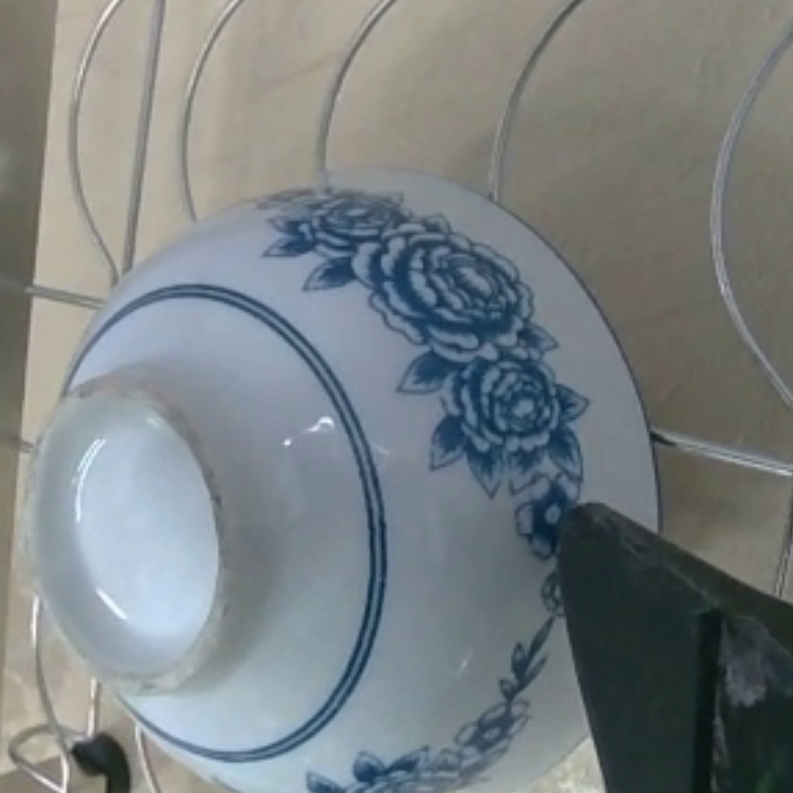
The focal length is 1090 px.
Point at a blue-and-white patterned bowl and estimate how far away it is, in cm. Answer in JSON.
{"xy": [321, 440], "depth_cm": 15.0}
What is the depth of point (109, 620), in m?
0.168
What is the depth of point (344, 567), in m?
0.149
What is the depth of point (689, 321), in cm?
20.9
